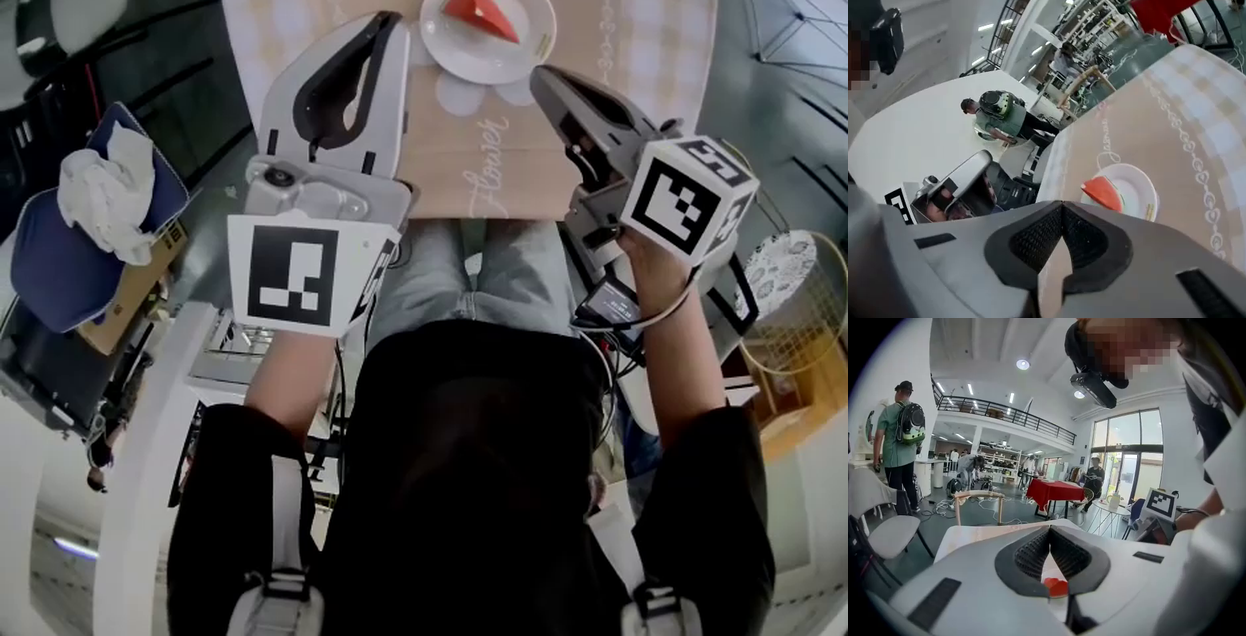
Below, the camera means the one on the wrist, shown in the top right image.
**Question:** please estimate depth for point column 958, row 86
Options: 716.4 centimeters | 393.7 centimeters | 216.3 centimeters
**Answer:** 216.3 centimeters

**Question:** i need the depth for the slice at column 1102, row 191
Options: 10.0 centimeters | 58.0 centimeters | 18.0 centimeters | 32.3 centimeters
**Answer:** 18.0 centimeters

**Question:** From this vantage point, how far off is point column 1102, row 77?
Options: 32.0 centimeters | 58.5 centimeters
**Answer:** 58.5 centimeters

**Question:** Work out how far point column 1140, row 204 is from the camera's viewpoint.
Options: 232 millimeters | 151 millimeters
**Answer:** 151 millimeters

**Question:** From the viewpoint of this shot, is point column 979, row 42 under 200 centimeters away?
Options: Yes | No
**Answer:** No

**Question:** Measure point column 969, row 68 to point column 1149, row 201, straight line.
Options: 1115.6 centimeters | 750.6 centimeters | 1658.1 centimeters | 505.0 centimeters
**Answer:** 750.6 centimeters

